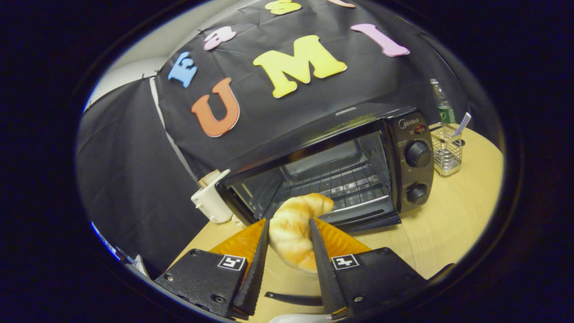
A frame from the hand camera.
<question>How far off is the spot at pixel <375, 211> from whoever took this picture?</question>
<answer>About 204mm from the camera.</answer>
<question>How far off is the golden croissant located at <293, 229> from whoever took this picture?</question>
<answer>About 114mm from the camera.</answer>
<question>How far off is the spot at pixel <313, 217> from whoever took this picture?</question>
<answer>About 141mm from the camera.</answer>
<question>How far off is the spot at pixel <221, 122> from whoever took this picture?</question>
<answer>About 655mm from the camera.</answer>
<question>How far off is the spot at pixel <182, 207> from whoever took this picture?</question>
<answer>About 715mm from the camera.</answer>
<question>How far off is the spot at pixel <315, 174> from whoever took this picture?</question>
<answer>About 408mm from the camera.</answer>
